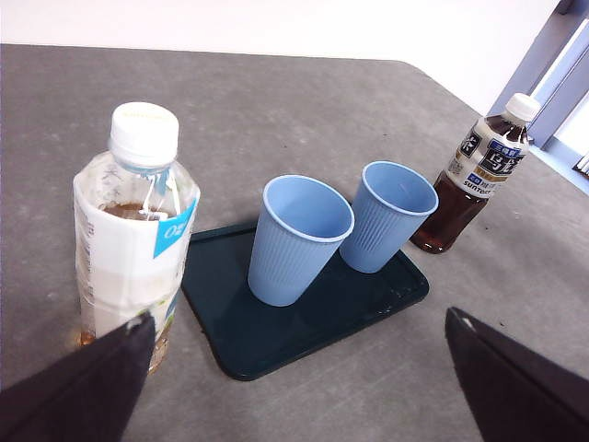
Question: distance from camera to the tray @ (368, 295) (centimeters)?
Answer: 45.3

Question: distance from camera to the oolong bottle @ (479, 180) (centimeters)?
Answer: 45.8

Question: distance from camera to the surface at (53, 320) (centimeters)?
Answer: 33.1

